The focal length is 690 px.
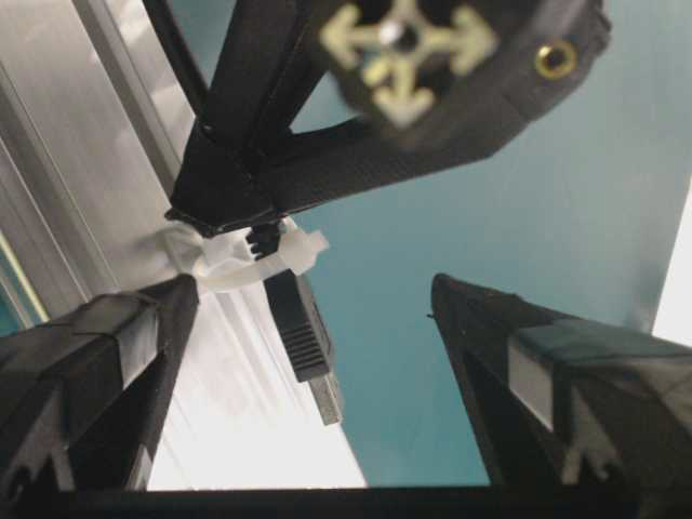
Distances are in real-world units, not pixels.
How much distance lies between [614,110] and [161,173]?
10.85 inches

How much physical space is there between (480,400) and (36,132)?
11.5 centimetres

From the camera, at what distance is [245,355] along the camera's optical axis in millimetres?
189

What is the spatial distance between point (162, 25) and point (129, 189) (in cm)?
4.9

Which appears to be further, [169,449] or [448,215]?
[448,215]

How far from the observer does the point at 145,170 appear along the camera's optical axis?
173 millimetres

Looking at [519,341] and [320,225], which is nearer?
[519,341]

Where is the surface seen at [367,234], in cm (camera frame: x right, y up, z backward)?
(1.4, 0.7, -25.3)

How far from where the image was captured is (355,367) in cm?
24.4

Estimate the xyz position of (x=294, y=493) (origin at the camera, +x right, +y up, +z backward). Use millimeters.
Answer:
(-4, -27, -76)

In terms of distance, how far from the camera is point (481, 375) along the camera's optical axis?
143mm

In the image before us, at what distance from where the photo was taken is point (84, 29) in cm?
16.4

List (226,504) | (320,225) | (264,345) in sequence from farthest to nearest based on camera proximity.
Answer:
(320,225) > (264,345) > (226,504)

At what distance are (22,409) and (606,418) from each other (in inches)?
2.78

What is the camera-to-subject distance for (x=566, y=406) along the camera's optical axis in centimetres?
9.3

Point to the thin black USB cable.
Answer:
(301, 334)

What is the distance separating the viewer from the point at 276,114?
0.124m

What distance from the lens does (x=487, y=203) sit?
0.294m
